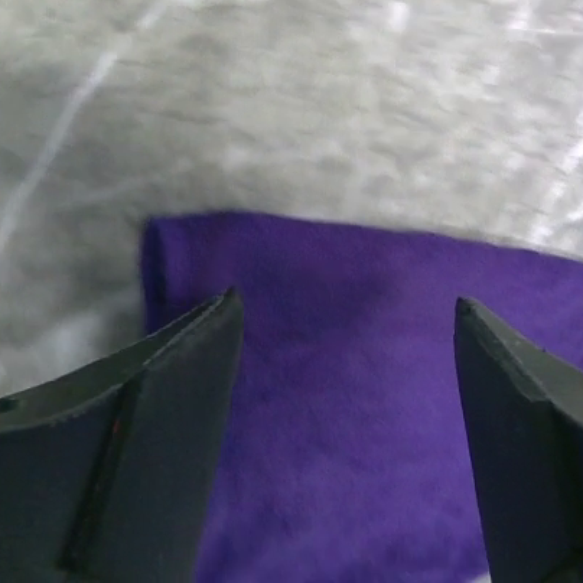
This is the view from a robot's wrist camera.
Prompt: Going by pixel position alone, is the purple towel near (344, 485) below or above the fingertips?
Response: below

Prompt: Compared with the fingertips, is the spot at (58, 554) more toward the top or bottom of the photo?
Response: bottom

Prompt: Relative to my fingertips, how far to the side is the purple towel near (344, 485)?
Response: 3 mm to the left

